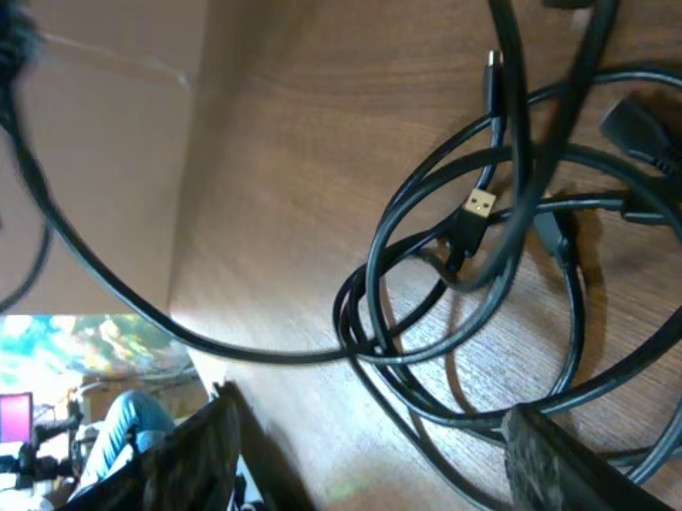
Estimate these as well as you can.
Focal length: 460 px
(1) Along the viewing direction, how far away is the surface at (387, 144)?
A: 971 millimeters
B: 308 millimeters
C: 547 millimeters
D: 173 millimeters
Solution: B
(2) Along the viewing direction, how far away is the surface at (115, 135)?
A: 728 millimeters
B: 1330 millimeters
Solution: A
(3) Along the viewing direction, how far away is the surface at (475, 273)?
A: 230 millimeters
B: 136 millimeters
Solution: A
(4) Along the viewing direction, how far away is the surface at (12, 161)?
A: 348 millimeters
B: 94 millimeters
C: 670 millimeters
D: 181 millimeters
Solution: C
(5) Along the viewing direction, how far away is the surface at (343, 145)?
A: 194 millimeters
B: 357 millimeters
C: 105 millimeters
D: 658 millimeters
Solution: B
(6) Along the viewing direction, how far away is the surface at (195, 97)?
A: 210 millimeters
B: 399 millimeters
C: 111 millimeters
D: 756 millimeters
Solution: D
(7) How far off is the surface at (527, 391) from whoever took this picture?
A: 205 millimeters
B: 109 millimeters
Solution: A
